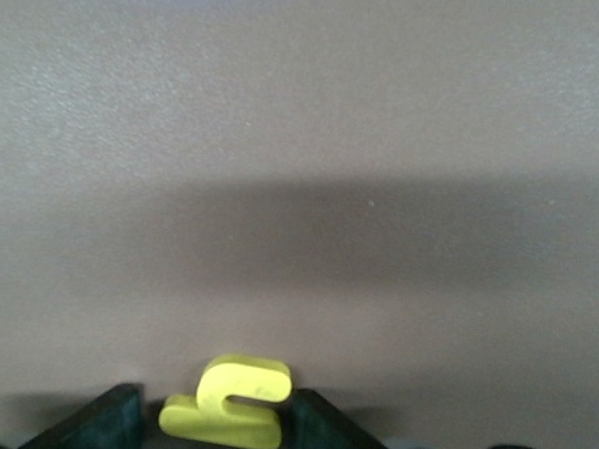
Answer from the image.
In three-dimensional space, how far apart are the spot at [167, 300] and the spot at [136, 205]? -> around 1.1 inches
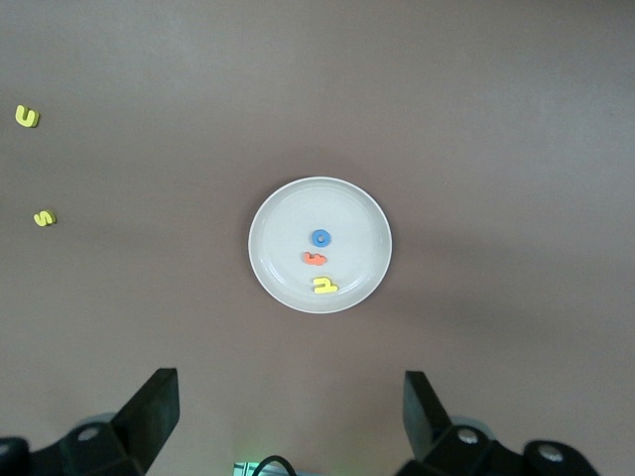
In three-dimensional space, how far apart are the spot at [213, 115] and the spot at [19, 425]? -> around 24.8 inches
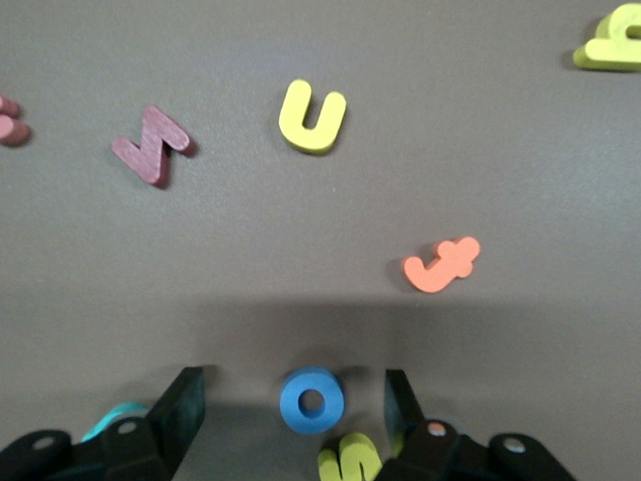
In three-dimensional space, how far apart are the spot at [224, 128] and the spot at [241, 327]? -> around 3.2 inches
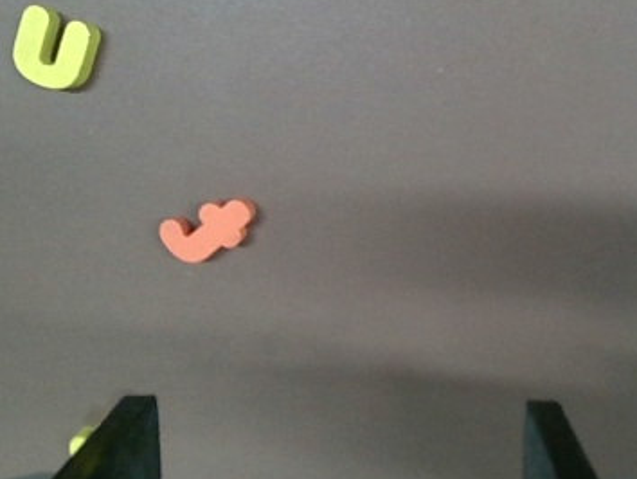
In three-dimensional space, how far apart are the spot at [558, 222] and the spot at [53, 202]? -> around 6.8 inches
